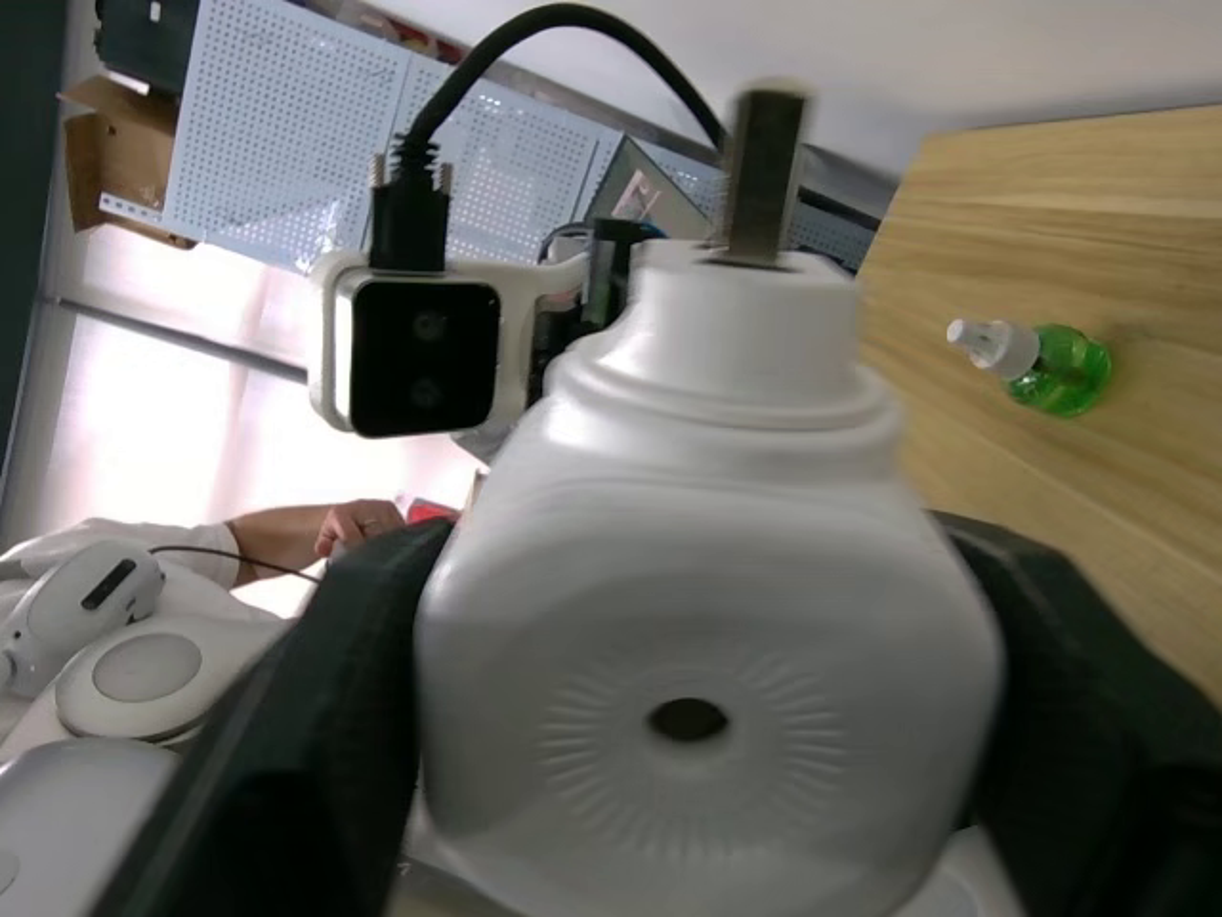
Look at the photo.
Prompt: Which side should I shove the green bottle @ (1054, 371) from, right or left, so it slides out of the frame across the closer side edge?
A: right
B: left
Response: B

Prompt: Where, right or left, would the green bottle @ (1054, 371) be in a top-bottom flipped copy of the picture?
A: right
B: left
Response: A

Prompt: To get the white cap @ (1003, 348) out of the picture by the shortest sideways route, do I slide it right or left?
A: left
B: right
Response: B

